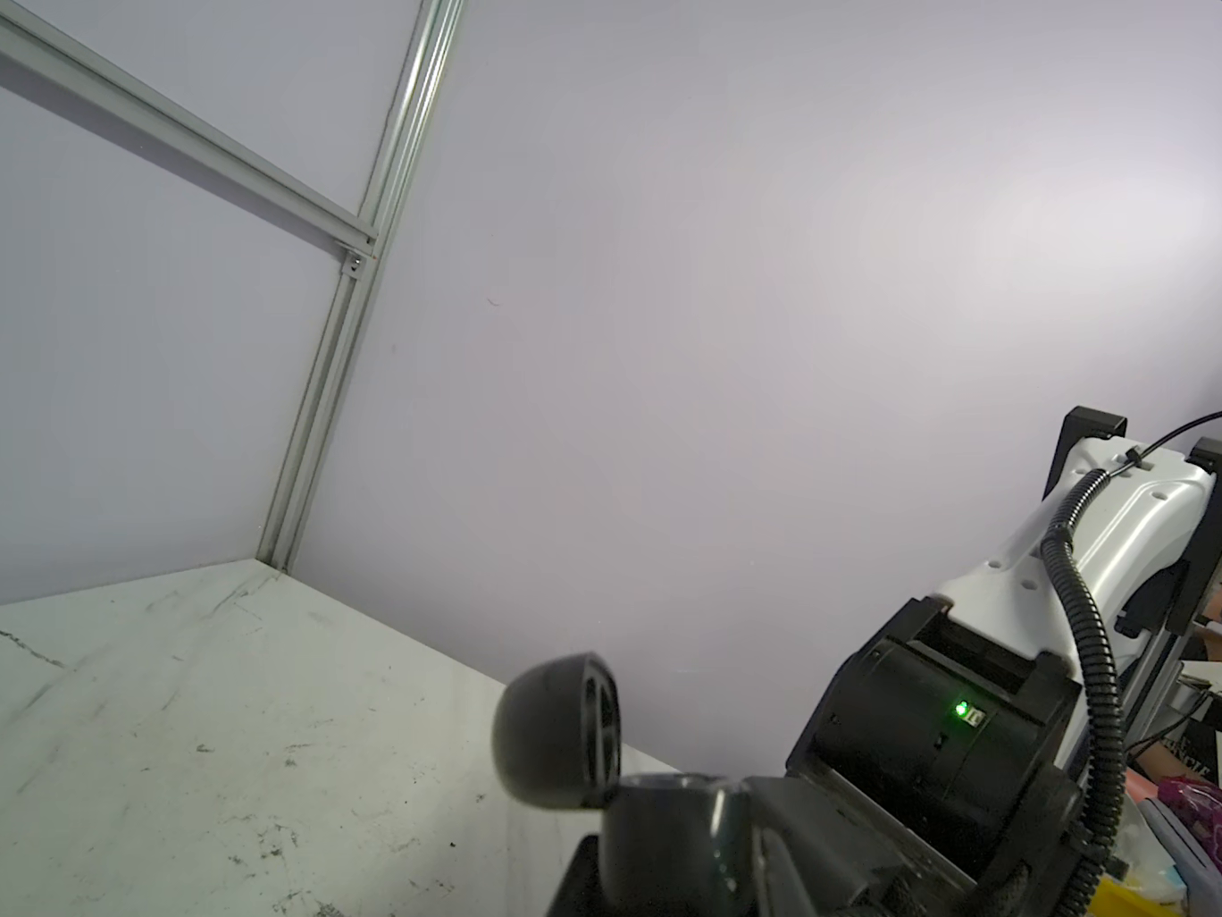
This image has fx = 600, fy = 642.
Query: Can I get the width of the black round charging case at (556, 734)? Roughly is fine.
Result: about 2 cm
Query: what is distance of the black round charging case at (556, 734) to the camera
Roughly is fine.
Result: about 9 cm
